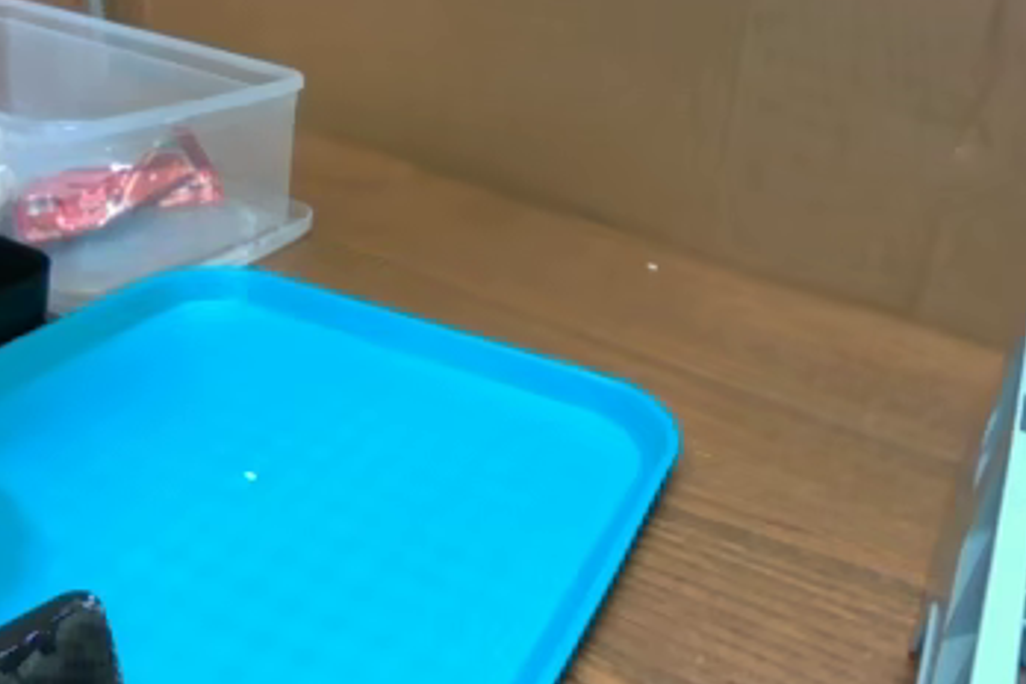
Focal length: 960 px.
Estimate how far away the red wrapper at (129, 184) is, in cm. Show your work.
True size ≈ 10.0 cm
Opposite edges: (14, 213), (208, 165)
Apparent size = √((208 - 14)² + (213 - 165)²) = 200 px
Distance = focal length · true size / apparent size = 960 · 10.0 / 200 = 48.0 cm
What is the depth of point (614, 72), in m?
0.668
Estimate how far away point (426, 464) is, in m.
0.420
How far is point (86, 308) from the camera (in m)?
0.478
